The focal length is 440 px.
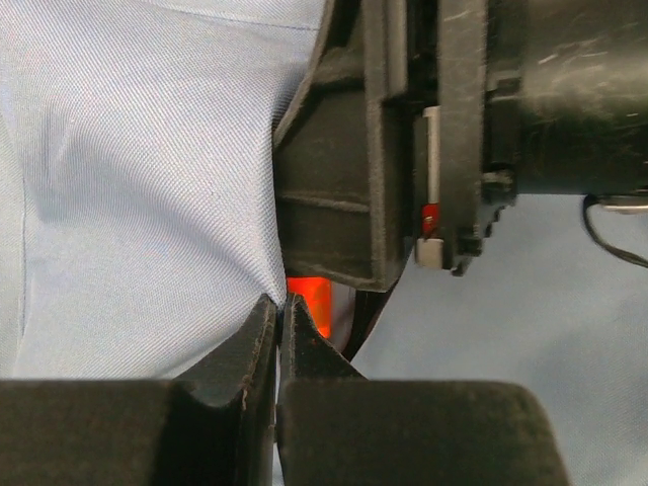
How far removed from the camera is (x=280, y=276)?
0.480 ft

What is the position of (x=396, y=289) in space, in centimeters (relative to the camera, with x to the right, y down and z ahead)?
(3.8, 2.5, 23.7)

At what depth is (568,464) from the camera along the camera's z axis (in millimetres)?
234

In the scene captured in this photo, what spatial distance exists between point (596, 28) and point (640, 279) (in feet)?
0.577

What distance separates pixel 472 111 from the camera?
0.346 feet

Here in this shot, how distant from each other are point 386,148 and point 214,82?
0.084 m

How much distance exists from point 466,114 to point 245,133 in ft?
0.252

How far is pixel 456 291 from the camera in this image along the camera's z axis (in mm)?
238

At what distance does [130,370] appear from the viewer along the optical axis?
182mm

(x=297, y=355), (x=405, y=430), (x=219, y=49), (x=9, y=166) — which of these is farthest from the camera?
(x=9, y=166)

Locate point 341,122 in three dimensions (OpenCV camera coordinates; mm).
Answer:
(5, -36, 132)

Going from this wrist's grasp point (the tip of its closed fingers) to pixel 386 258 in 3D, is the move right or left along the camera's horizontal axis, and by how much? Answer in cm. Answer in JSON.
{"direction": "right", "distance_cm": 3.1}

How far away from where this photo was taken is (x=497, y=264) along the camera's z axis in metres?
0.237

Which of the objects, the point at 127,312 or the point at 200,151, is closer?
the point at 200,151

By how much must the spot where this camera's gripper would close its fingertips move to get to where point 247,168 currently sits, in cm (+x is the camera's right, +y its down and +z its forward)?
(-1.2, -4.6, 0.1)

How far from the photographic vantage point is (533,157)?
11.4 cm

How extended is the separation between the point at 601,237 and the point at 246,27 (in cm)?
20.5

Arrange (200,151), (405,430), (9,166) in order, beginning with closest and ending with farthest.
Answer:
1. (405,430)
2. (200,151)
3. (9,166)

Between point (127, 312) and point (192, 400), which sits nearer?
point (192, 400)

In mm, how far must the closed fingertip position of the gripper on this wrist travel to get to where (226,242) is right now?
29

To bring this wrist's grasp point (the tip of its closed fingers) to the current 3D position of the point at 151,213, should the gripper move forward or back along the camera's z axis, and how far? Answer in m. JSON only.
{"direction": "forward", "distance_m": 0.022}

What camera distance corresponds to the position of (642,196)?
0.117 meters

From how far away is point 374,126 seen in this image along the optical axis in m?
0.114

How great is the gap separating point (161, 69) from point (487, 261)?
0.599ft

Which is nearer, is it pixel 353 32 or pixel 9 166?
pixel 353 32

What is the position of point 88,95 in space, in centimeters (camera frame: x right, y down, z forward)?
(-9.6, -6.0, 17.4)
